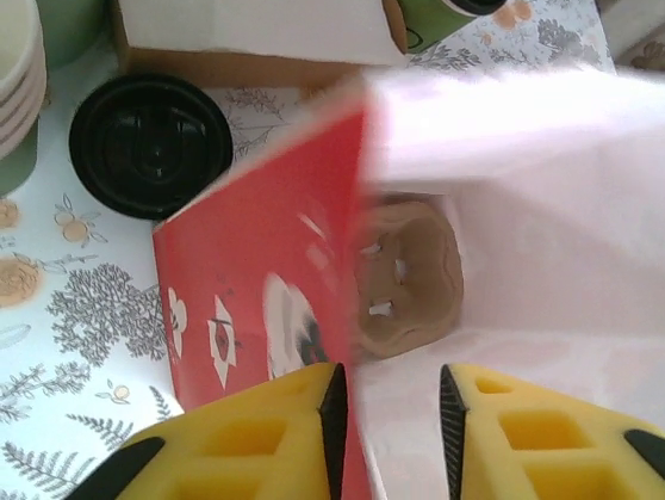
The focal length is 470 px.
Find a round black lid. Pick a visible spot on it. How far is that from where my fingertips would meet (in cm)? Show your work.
Where the fingertips would meet: at (394, 384), depth ~ 9.4 cm
Round black lid: at (149, 136), depth ~ 29.7 cm
Forward = object depth - fingertip depth = 29.7 - 9.4 = 20.3 cm
Right of the fingertips ~ -15.4 cm
Down from the fingertips ~ -8.4 cm
Straight-line distance = sqrt(forward**2 + right**2 + down**2) = sqrt(20.3**2 + (-15.4)**2 + (-8.4)**2) = 26.8 cm
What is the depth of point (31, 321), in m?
0.264
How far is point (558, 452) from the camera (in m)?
0.060
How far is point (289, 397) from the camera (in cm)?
7.5
